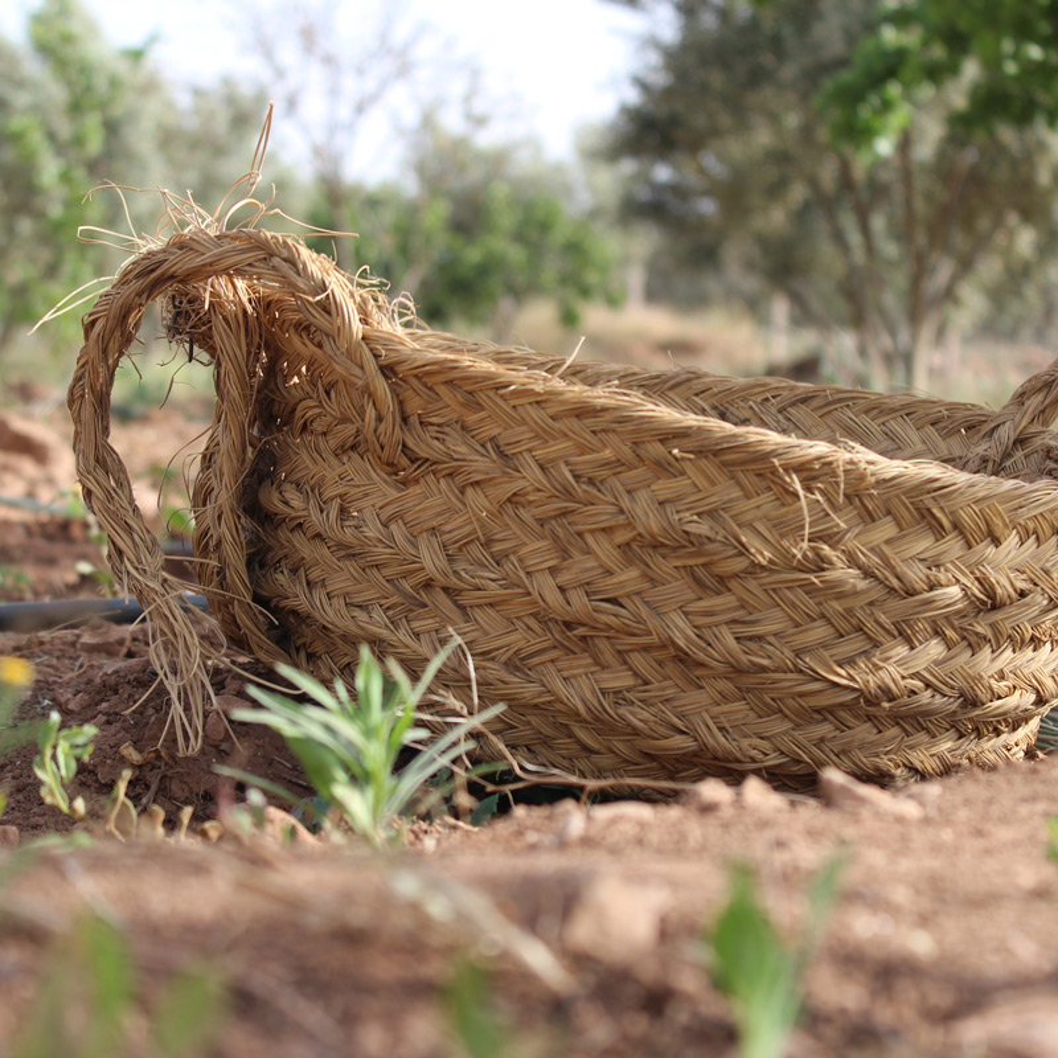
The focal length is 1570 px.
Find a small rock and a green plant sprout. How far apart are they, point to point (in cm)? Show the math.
Small rock: pixel (615, 918), depth: about 53.2 cm
Green plant sprout: pixel (363, 742), depth: about 70.5 cm
Offset across the image: about 11.0 cm
Depth offset = 70.5 - 53.2 = 17.3 cm
Total distance = sqrt(offset across the image^2 + depth offset^2) = sqrt(11.0^2 + 17.3^2) = 20.5 cm
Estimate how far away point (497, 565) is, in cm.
84.0
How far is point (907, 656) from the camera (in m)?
0.833
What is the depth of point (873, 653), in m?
0.829
